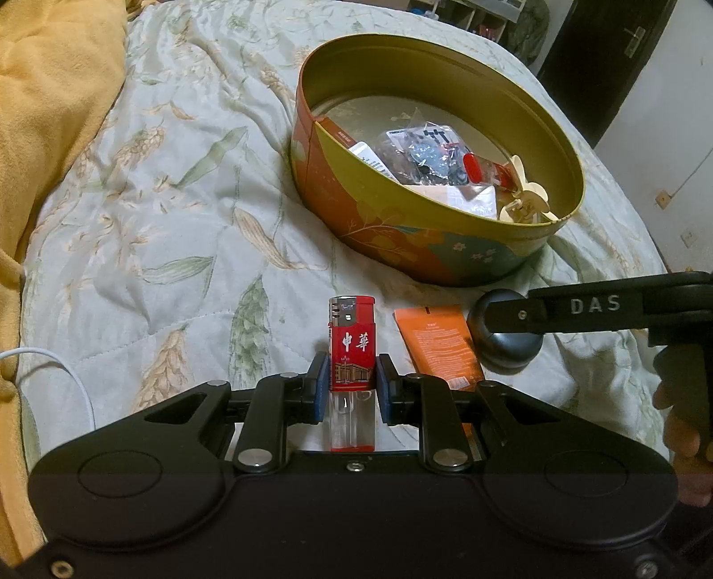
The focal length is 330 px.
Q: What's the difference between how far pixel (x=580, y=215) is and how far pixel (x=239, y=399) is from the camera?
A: 8.8 inches.
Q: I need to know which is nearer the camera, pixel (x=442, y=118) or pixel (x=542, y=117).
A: Pixel (x=542, y=117).
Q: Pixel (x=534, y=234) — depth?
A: 7.9 inches.
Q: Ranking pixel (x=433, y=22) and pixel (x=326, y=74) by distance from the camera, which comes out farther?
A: Pixel (x=433, y=22).
